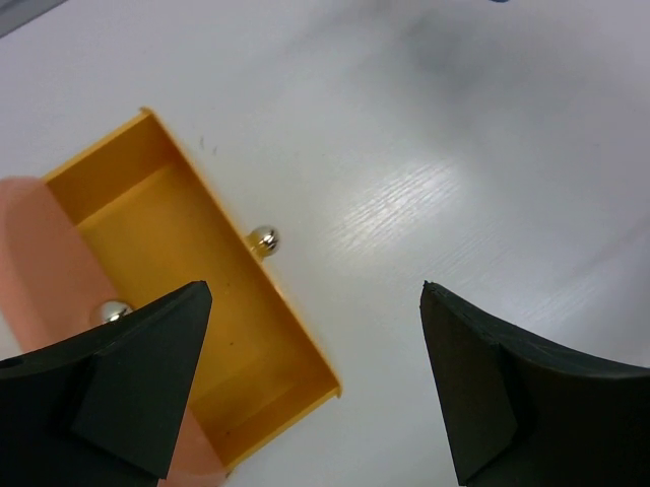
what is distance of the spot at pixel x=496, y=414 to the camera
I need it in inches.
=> 3.3
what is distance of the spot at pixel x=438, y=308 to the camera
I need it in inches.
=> 5.0
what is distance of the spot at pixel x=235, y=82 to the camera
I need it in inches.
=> 17.1
